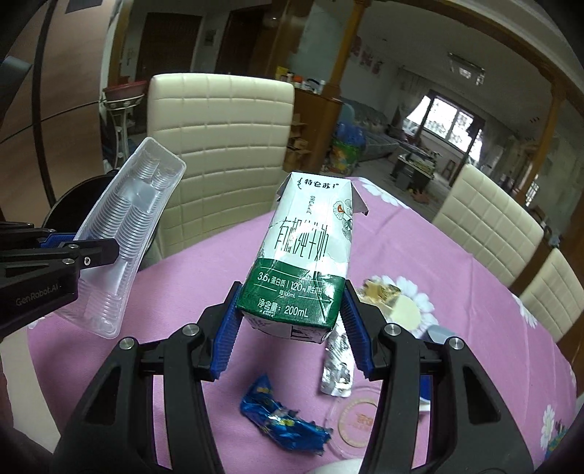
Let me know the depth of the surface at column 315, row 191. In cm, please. 13.5 cm
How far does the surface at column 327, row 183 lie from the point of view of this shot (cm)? 14.0 cm
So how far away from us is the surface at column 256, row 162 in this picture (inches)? 23.3 in
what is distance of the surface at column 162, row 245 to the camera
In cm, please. 53.0 cm
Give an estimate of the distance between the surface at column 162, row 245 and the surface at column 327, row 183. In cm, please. 53.7 cm
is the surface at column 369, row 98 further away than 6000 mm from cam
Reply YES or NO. NO
